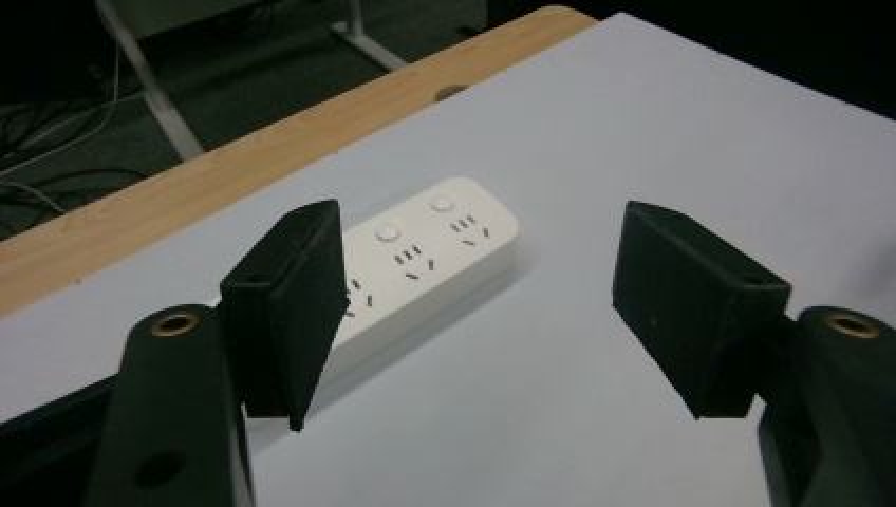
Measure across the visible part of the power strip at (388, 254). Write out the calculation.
Real size ~ 7.4 cm
Edges: (365, 219), (428, 317)
Size in the image = sqrt((428 - 365)**2 + (317 - 219)**2) = 117 px
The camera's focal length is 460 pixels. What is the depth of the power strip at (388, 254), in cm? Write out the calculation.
Depth = focal length * real size / size in the image = 460 * 7.4 / 117 = 29.1 cm
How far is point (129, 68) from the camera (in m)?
1.656
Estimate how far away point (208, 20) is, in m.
1.882
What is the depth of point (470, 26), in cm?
187.6
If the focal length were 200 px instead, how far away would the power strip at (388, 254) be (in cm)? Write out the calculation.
Depth = focal length * real size / size in the image = 200 * 7.4 / 117 = 12.6 cm
